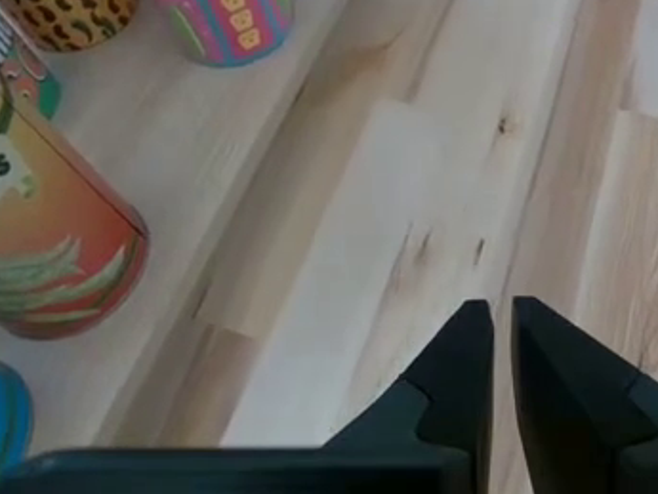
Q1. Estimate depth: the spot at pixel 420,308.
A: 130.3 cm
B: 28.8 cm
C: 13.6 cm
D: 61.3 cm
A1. B

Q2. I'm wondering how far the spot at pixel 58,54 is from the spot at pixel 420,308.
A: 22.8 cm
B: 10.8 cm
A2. A

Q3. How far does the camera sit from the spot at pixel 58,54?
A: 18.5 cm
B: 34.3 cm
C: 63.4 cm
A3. B

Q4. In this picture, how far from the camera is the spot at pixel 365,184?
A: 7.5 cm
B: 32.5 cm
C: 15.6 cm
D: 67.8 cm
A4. B

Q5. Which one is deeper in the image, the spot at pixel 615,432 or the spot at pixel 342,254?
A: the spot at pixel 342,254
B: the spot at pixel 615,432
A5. A

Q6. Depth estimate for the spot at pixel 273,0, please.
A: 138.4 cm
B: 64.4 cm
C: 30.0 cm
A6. C

